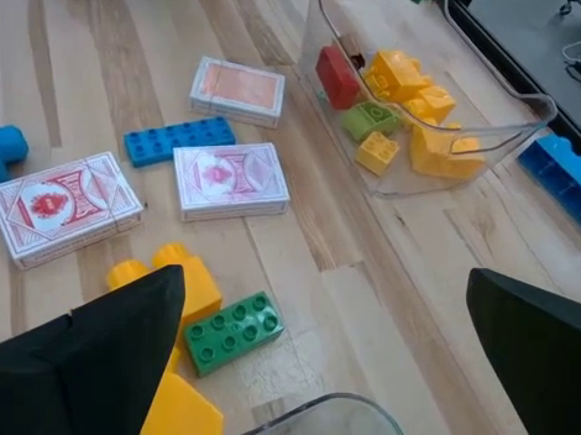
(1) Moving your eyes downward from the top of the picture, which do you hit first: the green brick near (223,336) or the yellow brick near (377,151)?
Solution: the yellow brick
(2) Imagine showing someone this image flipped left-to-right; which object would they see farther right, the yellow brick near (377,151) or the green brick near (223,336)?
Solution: the green brick
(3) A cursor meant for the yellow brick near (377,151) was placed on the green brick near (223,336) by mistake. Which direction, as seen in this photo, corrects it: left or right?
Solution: right
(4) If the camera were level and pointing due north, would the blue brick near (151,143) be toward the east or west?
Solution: west
